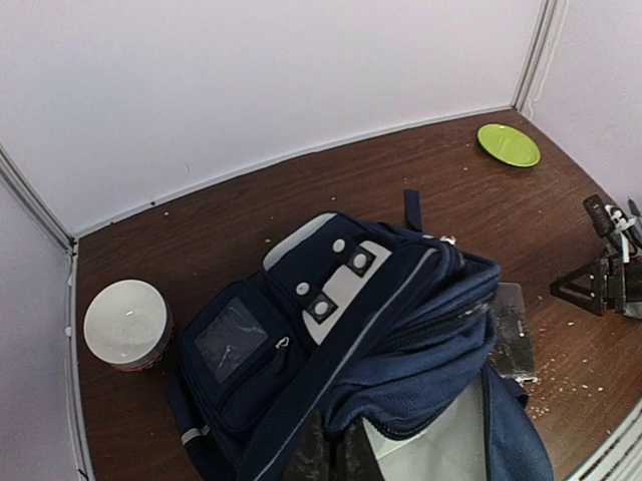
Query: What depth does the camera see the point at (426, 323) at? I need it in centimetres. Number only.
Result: 12.2
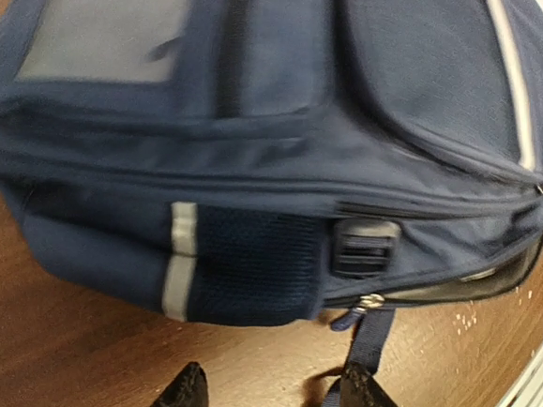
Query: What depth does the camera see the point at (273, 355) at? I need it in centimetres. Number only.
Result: 18.7
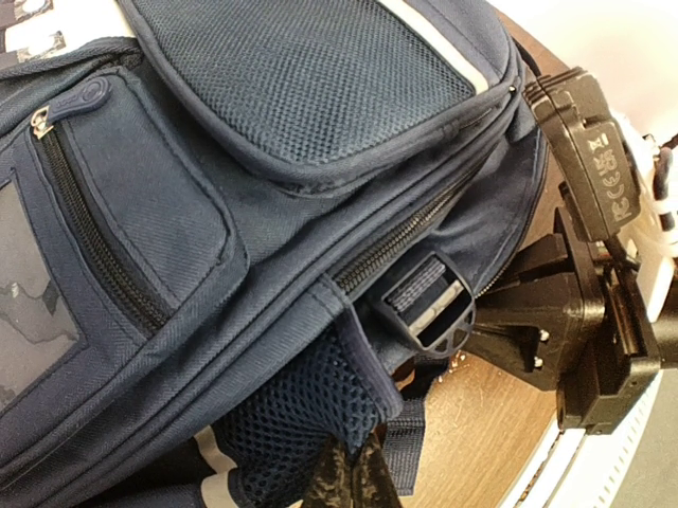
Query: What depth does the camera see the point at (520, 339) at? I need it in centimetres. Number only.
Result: 15.8
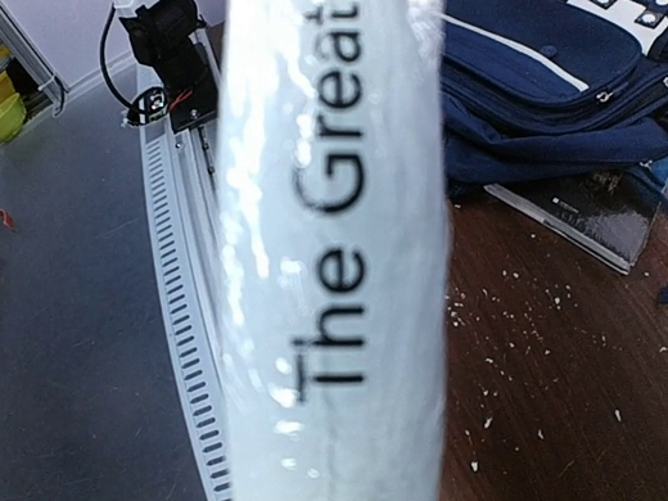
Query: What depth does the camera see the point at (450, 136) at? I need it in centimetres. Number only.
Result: 34.6
